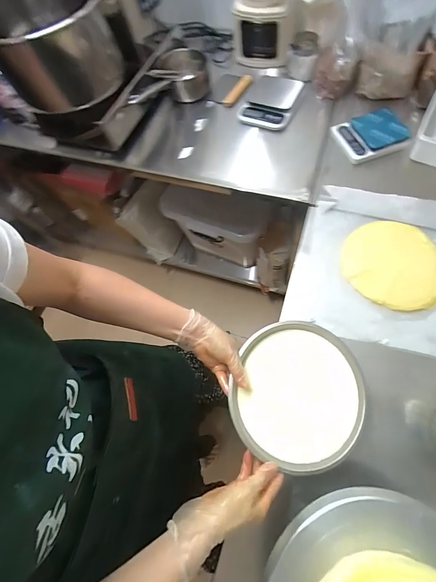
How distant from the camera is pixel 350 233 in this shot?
610 millimetres

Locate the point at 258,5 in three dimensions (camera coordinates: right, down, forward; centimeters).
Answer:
(12.3, -86.5, 74.0)

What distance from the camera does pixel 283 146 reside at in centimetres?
74.8

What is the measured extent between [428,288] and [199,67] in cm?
95.1

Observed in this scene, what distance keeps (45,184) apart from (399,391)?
1401 mm

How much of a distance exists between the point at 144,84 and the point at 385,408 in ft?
3.482

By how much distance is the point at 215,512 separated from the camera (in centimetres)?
39.4

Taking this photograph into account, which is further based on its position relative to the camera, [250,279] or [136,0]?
[250,279]

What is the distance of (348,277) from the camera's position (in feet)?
1.896

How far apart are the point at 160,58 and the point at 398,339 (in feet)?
3.608

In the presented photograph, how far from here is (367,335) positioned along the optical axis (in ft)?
1.749

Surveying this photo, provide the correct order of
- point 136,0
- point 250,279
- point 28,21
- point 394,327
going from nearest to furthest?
point 394,327, point 28,21, point 136,0, point 250,279

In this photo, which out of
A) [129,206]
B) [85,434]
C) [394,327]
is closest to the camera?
[85,434]

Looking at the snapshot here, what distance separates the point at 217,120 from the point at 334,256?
560mm

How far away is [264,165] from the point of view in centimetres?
77.6

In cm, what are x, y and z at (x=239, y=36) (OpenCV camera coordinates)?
(7.5, -90.1, 88.5)

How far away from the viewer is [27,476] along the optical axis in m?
0.280

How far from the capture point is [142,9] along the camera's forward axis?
0.757 metres

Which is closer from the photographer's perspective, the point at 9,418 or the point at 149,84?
the point at 9,418

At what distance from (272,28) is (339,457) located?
108.0cm

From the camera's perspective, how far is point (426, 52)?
0.624 m

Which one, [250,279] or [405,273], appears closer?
[405,273]

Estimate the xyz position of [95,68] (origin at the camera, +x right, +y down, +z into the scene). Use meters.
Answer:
(-0.310, -0.578, 0.703)
